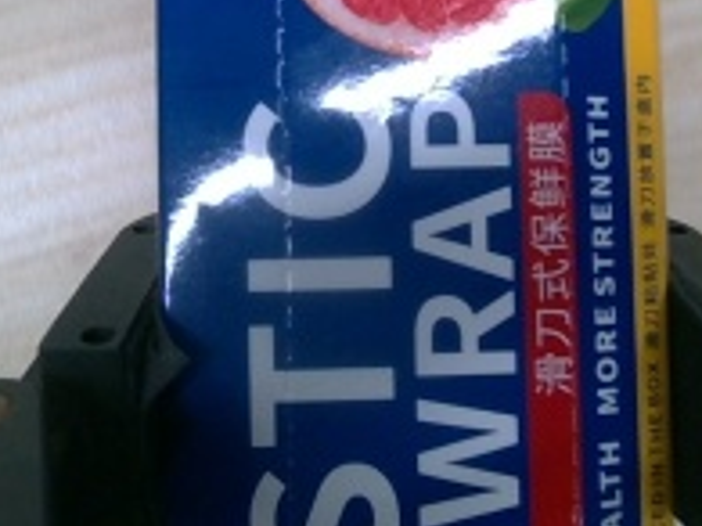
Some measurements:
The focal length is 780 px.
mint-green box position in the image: no mint-green box visible
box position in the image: 394,55
